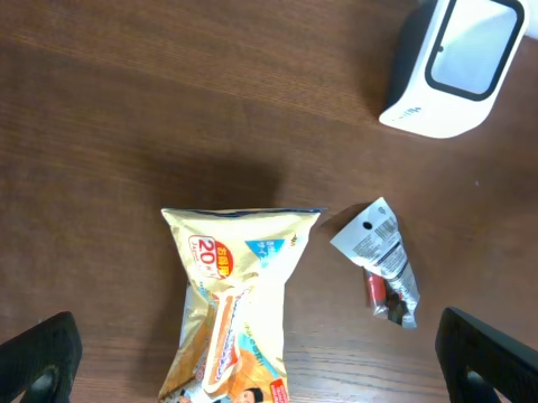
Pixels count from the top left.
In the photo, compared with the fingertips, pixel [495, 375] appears lower.
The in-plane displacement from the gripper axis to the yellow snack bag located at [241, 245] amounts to 0.6 inches left and 3.3 inches down.
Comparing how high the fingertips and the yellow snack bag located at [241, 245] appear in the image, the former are lower.
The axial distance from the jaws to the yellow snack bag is 6.7 inches.
